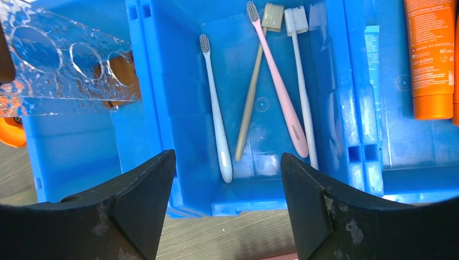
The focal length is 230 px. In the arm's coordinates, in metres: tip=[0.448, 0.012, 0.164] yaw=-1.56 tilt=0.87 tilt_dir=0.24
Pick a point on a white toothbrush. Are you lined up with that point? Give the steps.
White toothbrush: at (220, 135)
Where the gripper would land if lowered straight down: (258, 140)
Error right in the picture ~ -0.045 m
Error up in the picture ~ 0.005 m
Picture right, in the arm's axes = (cos(yaw), sin(yaw)) = (cos(-1.56), sin(-1.56)) = (0.011, -1.000)
Picture up, in the arm's axes = (-sin(yaw), cos(yaw)) = (1.000, 0.011)
Move = error right * picture right + error up * picture up = -0.045 * (0.011, -1.000) + 0.005 * (1.000, 0.011) = (0.005, 0.045) m
Goal = tip + move = (0.448, 0.012) + (0.005, 0.045) = (0.453, 0.057) m
Distance to move = sqrt(0.005**2 + 0.045**2) = 0.045 m
Lined up (within 0.02 m)? 0.045 >= 0.02, so no
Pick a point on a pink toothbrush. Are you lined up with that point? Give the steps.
Pink toothbrush: at (292, 121)
Where the gripper would land if lowered straight down: (258, 140)
Error right in the picture ~ 0.040 m
Error up in the picture ~ 0.023 m
Picture right, in the arm's axes = (cos(yaw), sin(yaw)) = (cos(-1.56), sin(-1.56)) = (0.011, -1.000)
Picture up, in the arm's axes = (-sin(yaw), cos(yaw)) = (1.000, 0.011)
Move = error right * picture right + error up * picture up = 0.040 * (0.011, -1.000) + 0.023 * (1.000, 0.011) = (0.023, -0.040) m
Goal = tip + move = (0.448, 0.012) + (0.023, -0.040) = (0.471, -0.028) m
Distance to move = sqrt(0.023**2 + (-0.040)**2) = 0.046 m
Lined up (within 0.02 m)? 0.046 >= 0.02, so no
